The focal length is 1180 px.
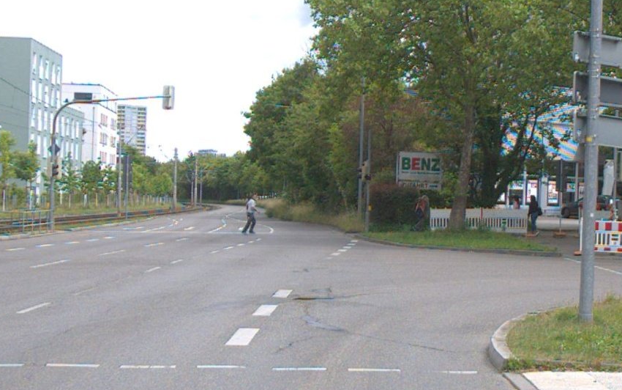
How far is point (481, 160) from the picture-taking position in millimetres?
53244

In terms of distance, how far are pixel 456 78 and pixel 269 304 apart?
29.3 meters

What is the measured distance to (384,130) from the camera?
61.3 meters

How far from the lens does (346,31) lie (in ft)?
140

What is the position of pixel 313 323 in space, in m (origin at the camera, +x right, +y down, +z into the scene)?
(0.04, 1.53, 14.86)

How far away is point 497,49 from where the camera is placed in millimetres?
41781

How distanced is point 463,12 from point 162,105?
14804 mm

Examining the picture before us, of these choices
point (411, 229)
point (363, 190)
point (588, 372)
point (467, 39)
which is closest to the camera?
point (588, 372)

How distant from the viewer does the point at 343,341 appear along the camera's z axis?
511 inches

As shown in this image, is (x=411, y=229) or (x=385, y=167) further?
(x=385, y=167)

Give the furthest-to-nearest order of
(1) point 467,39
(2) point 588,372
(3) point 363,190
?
(3) point 363,190
(1) point 467,39
(2) point 588,372

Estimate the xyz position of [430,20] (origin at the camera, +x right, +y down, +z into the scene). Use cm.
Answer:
(484, -673, 4761)

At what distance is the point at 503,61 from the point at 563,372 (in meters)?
30.3

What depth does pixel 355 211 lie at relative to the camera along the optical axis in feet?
198

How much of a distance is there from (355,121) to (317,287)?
40.5 m

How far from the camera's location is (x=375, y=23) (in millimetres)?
42443

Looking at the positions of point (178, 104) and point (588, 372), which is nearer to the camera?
point (588, 372)

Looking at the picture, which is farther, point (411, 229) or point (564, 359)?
point (411, 229)

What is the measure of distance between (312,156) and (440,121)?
2447cm

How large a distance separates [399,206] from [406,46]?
12630 millimetres

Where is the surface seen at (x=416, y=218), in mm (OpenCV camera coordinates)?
(4807, 1033, 53568)

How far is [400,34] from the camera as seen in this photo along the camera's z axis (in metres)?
43.4

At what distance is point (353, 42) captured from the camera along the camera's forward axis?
139 ft
